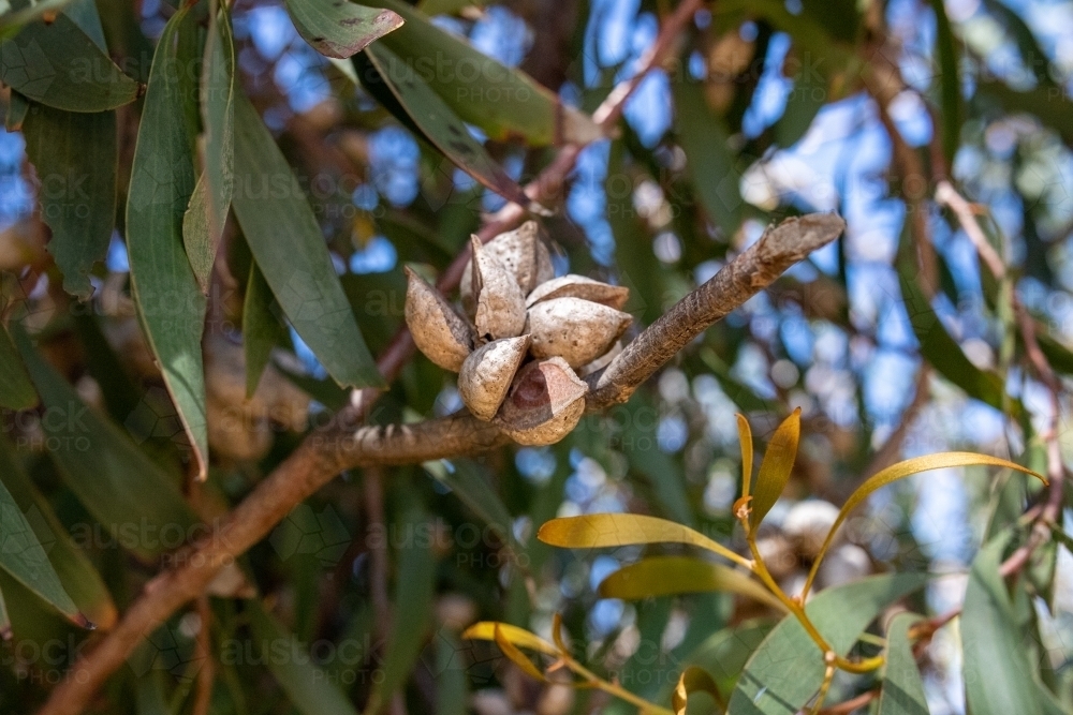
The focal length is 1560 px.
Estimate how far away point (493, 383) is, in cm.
35.5
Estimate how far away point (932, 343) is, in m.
0.496
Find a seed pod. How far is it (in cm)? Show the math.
Position in the image: (436, 324)
Edges: (403, 269), (460, 368)
Size in the image = √((460 − 403)² + (368 − 269)²) = 114 px
Physical size ≈ 2.7 cm
Distance from the camera = focal length × physical size ÷ size in the image = 1560 × 2.7 ÷ 114 = 36.9 cm
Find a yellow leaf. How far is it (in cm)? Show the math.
Position in the image: (902, 474)
Edges: (802, 592), (1003, 459)
Size in the image = √((1003 − 802)² + (592 − 459)²) = 241 px
Physical size ≈ 5.6 cm
Distance from the camera = focal length × physical size ÷ size in the image = 1560 × 5.6 ÷ 241 = 36.2 cm
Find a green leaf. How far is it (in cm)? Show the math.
Position in the image: (294, 253)
Edges: (236, 99), (354, 386)
Size in the image = √((354 − 236)² + (386 − 99)²) = 310 px
Physical size ≈ 8.0 cm
Distance from the camera = focal length × physical size ÷ size in the image = 1560 × 8.0 ÷ 310 = 40.3 cm
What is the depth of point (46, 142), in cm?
41.3
